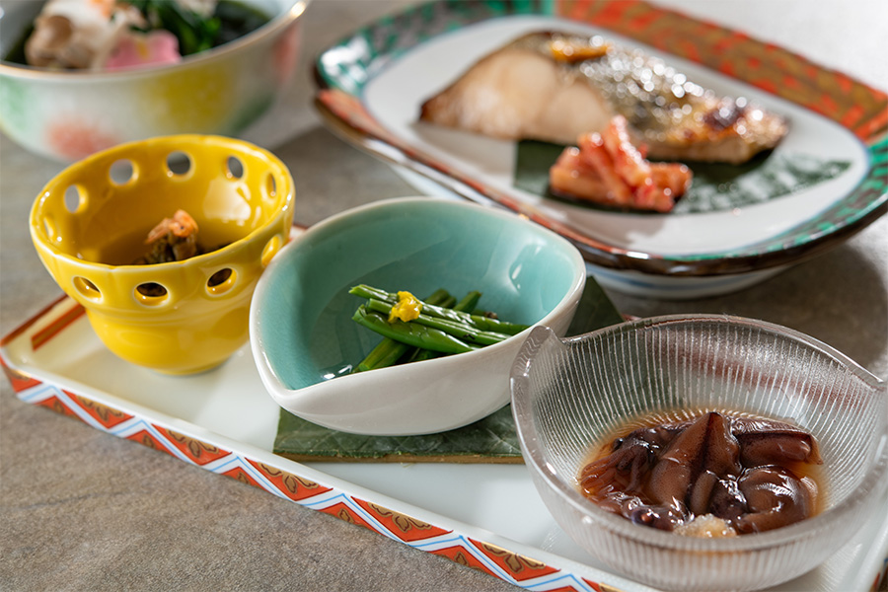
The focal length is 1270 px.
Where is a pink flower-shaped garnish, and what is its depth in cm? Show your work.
Location: (144, 50)
Edges: (108, 58), (178, 44)
Span in pixels = sqrt((178 - 108)**2 + (58 - 44)**2) = 71 px
Real span ~ 2.5 cm
Depth = focal length * real span / span in pixels = 1270 * 2.5 / 71 = 44.7 cm
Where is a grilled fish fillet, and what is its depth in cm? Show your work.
Location: (600, 94)
Edges: (428, 100), (786, 126)
Span in pixels = sqrt((786 - 428)**2 + (126 - 100)**2) = 359 px
Real span ~ 13.3 cm
Depth = focal length * real span / span in pixels = 1270 * 13.3 / 359 = 47.1 cm
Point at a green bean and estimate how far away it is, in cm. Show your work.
Location: (443, 312)
Edges: (352, 288), (520, 332)
Span in pixels = sqrt((520 - 352)**2 + (332 - 288)**2) = 174 px
Real span ~ 4.4 cm
Depth = focal length * real span / span in pixels = 1270 * 4.4 / 174 = 32.1 cm
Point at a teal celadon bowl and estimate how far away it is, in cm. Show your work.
Location: (415, 265)
Edges: (256, 357), (578, 257)
Span in pixels = sqrt((578 - 256)**2 + (357 - 257)**2) = 337 px
Real span ~ 9.0 cm
Depth = focal length * real span / span in pixels = 1270 * 9.0 / 337 = 33.9 cm
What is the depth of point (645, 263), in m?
0.362
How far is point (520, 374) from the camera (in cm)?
28.9
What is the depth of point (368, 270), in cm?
35.3
